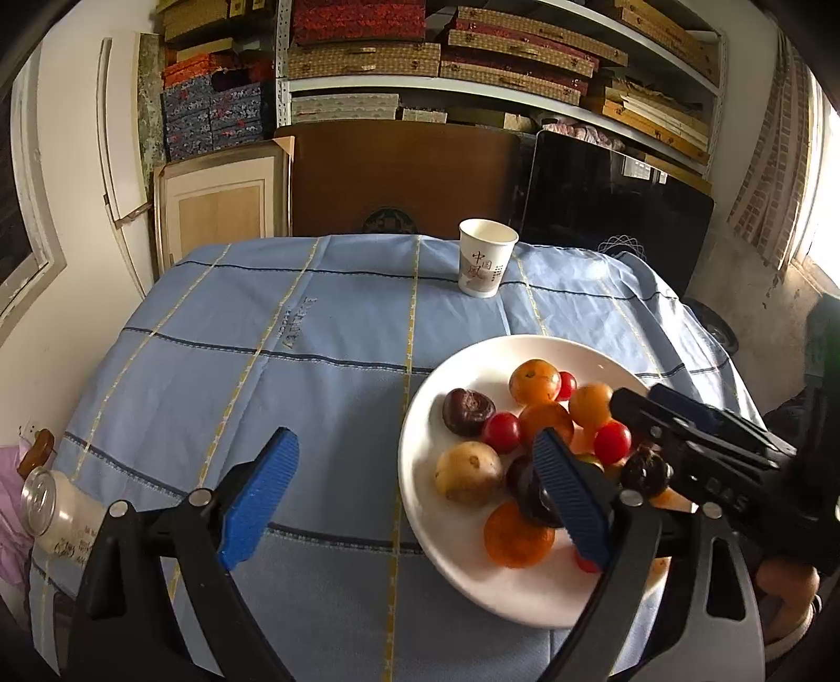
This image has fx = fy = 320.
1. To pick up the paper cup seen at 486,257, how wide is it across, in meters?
I'd put it at 0.061 m.
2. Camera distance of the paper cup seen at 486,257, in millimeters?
362 mm.
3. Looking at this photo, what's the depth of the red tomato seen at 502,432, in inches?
8.5 in from the camera.
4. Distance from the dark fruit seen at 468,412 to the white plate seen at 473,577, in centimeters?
They're about 12.3 cm apart.
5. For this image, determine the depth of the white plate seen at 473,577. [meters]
Somewhere near 0.152 m.
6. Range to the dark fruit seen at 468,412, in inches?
That's 9.4 in.
